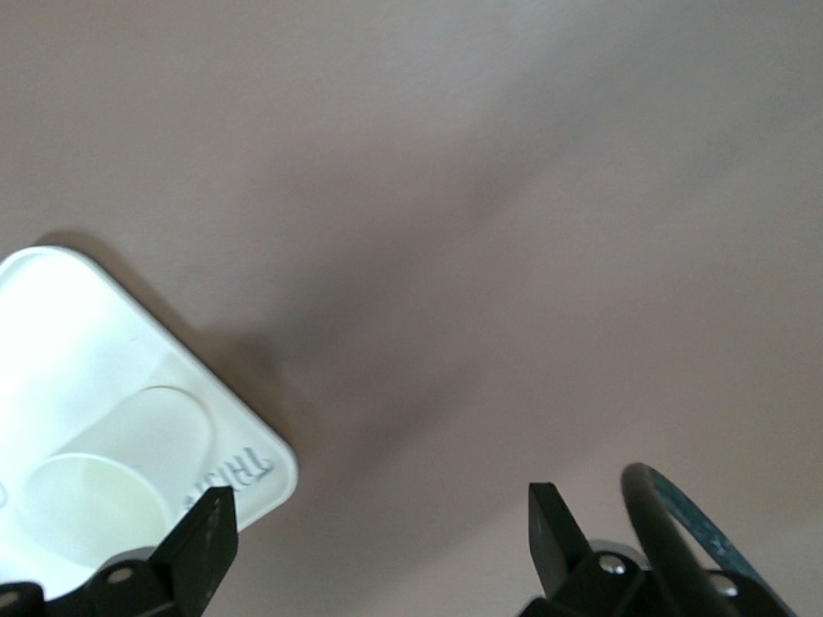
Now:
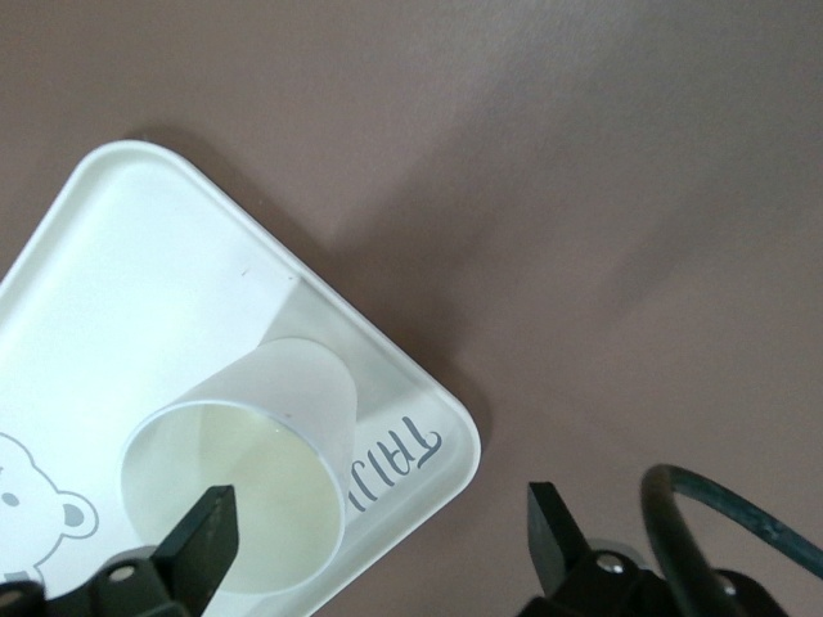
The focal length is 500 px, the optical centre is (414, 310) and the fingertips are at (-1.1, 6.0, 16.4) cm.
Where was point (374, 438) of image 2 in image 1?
[223, 459]
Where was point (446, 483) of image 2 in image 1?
[273, 495]
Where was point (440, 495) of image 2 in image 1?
[265, 504]
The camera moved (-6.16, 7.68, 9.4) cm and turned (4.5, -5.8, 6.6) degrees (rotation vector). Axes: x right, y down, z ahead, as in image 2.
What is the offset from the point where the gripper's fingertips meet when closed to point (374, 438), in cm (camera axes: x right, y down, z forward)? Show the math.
Same point in image 1: (223, 459)
Lens distortion: small
Corrected for the turn = (223, 459) rotated by (-4.5, 5.8, -6.6) degrees = (295, 516)
Shift in x = 295 − 374 = -79 px
Pixels from centre = 295 − 414 = -119 px
Depth = (focal length × move right − pixels from centre × move ahead) / shift = (500 × (-6.16) − (-119) × 9.4) / (-79) = (-3080 − (-1118.6)) / (-79) = -1961.4 / (-79) = 24.8 cm
Right of the camera = (x − centre x) × depth / focal length = (374 − 414) × 24.8 / 500 = -2.0 cm
Down from the camera = (y − centre y) × depth / focal length = (438 − 310) × 24.8 / 500 = 6.3 cm
Offset = (right, down, depth) − fingertips = (-2.0, 6.3, 24.8) − (-1.1, 6.0, 16.4) = (-0.9, 0.3, 8.4) cm
If I closed now, would that point be between the fingertips? no
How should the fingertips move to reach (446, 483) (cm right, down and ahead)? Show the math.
Same point in image 1: (273, 495)
Lens distortion: small
Corrected for the turn = (273, 495) rotated by (-4.5, 5.8, -6.6) degrees = (347, 549)
Shift in x = 347 − 446 = -99 px
Pixels from centre = 347 − 414 = -67 px
Depth = (focal length × move right − pixels from centre × move ahead) / shift = (500 × (-6.16) − (-67) × 9.4) / (-99) = (-3080 − (-629.8)) / (-99) = -2450.2 / (-99) = 24.7 cm
Right of the camera = (x − centre x) × depth / focal length = (446 − 414) × 24.7 / 500 = 1.6 cm
Down from the camera = (y − centre y) × depth / focal length = (483 − 310) × 24.7 / 500 = 8.5 cm
Offset = (right, down, depth) − fingertips = (1.6, 8.5, 24.7) − (-1.1, 6.0, 16.4) = (2.7, 2.5, 8.3) cm
If I closed now, would that point be between the fingertips? no
